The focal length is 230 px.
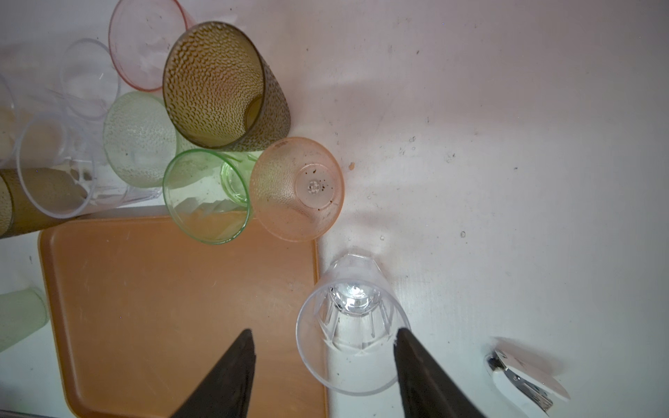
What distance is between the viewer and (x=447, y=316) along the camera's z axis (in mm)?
239

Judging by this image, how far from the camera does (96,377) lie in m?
0.329

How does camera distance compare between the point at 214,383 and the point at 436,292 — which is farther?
the point at 436,292

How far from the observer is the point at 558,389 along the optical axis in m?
0.208

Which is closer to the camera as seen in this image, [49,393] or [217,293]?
[217,293]

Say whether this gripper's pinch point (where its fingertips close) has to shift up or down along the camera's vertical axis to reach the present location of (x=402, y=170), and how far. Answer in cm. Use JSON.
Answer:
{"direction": "up", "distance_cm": 8.6}

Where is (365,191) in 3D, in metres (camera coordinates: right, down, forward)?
(0.046, -0.016, 0.241)

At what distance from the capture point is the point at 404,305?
0.808 ft

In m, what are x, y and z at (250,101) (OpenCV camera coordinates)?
(-0.075, -0.106, 0.247)

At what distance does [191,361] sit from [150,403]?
0.317 feet

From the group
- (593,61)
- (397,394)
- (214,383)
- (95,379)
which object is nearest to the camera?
(214,383)

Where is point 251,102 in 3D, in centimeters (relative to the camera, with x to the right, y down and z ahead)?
(-7.4, -10.5, 24.9)

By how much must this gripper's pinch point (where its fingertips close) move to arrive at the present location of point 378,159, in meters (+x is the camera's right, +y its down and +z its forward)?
(0.059, -0.097, 0.141)

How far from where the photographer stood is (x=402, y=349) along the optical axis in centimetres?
8.4

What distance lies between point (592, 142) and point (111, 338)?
575 mm

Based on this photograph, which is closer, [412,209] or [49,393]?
[412,209]

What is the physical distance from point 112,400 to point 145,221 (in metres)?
0.255

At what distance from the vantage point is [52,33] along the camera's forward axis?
0.940 feet

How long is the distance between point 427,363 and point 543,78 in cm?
25.9

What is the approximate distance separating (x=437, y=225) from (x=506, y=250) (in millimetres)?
67

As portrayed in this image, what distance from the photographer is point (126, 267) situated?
11.82 inches

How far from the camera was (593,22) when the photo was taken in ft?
0.640

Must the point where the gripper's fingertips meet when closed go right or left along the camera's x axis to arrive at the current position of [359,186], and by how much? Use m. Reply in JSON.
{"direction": "right", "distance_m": 0.040}

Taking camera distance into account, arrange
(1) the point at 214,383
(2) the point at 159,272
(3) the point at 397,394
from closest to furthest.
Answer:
(1) the point at 214,383, (3) the point at 397,394, (2) the point at 159,272

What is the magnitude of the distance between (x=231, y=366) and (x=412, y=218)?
0.673 ft

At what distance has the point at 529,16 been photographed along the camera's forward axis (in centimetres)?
20.2

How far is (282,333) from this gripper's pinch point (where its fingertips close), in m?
0.201
